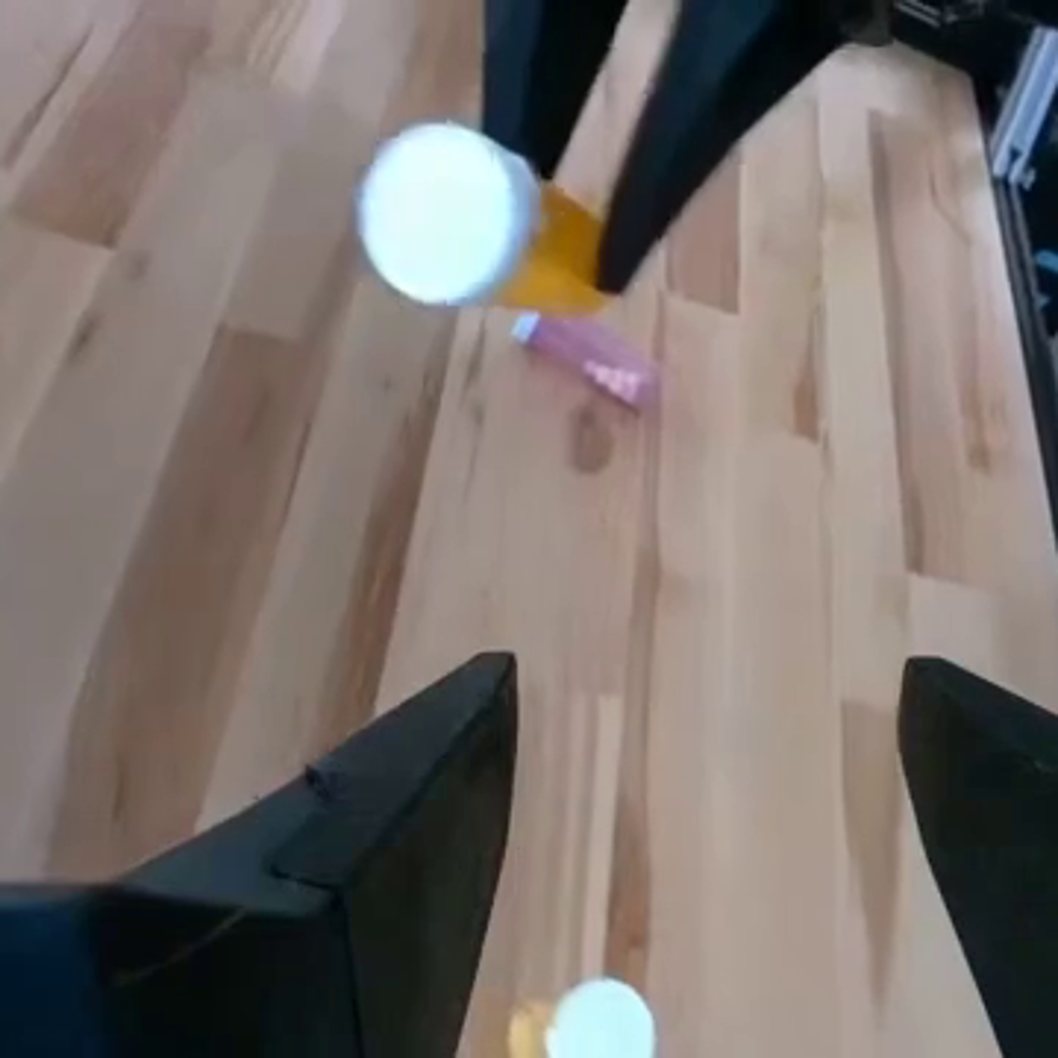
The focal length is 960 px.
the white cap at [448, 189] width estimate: 2.6 cm.
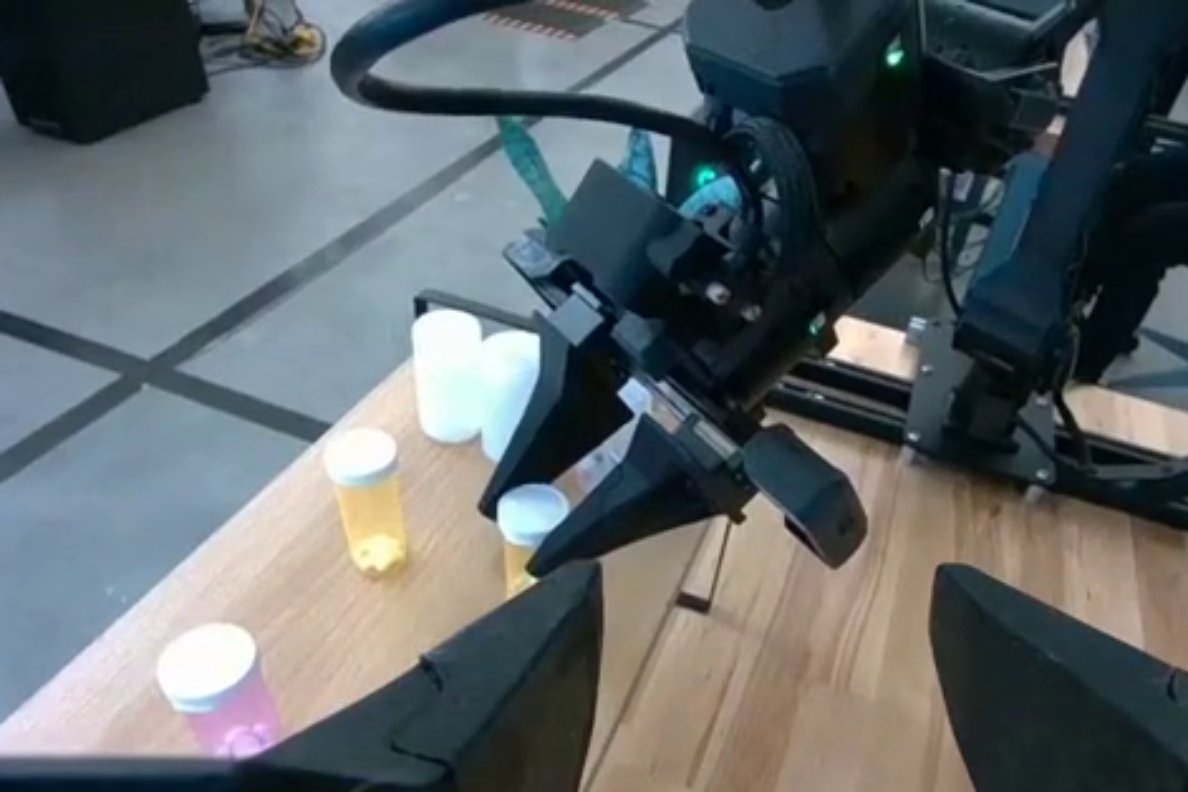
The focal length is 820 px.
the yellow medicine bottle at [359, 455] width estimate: 2.4 cm.
